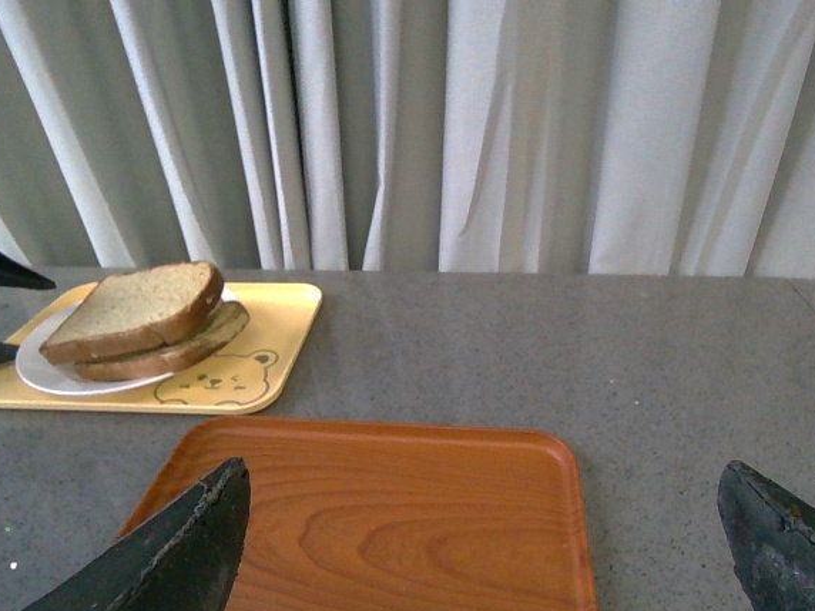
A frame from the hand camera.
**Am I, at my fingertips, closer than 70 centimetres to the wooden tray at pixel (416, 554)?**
Yes

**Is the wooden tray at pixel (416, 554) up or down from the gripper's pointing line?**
Down

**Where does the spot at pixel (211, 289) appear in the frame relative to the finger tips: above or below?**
Above

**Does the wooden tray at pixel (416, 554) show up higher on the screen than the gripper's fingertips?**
No

